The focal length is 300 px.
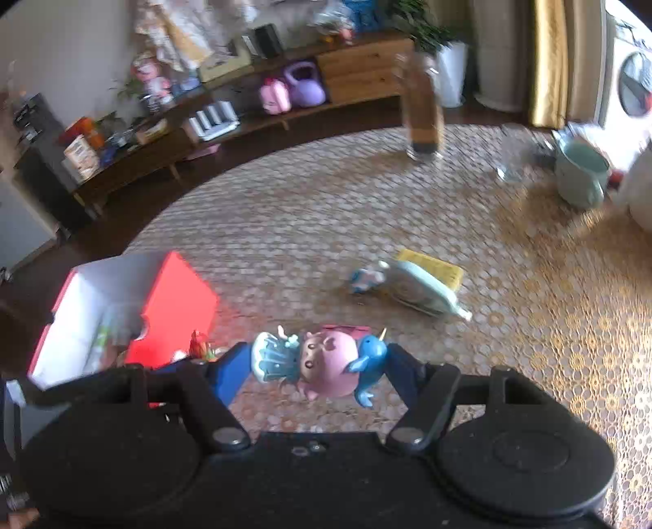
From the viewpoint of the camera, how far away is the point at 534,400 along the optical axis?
0.07 m

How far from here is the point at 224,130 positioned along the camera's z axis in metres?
1.61

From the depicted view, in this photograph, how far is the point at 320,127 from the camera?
161.4cm

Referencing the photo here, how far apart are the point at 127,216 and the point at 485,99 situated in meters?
2.40

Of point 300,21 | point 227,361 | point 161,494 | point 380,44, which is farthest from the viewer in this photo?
point 300,21

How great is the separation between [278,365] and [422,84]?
0.41 meters

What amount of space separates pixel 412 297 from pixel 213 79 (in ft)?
6.12

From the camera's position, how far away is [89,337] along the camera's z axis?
0.42 metres

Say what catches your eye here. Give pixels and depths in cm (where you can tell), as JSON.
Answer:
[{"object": "yellow packet", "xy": [435, 269], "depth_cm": 29.9}, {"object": "pale blue tape dispenser", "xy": [424, 290], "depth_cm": 28.5}, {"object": "blue-white toy", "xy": [366, 278], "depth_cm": 31.8}, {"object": "open red box", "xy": [120, 305]}, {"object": "lace tablecloth", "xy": [305, 219]}]

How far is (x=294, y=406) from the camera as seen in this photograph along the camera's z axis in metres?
0.29

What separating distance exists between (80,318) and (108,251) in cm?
153.2

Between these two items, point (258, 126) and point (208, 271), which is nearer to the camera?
point (208, 271)

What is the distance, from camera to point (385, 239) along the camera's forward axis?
382mm

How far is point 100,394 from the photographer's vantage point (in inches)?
2.60

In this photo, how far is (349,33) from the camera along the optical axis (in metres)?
1.21

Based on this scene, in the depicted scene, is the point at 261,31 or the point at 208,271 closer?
the point at 208,271

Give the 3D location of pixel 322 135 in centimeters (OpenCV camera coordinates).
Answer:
(1.7, -79.4, 155.7)

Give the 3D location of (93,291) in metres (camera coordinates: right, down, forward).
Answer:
(-0.413, 0.024, 0.443)
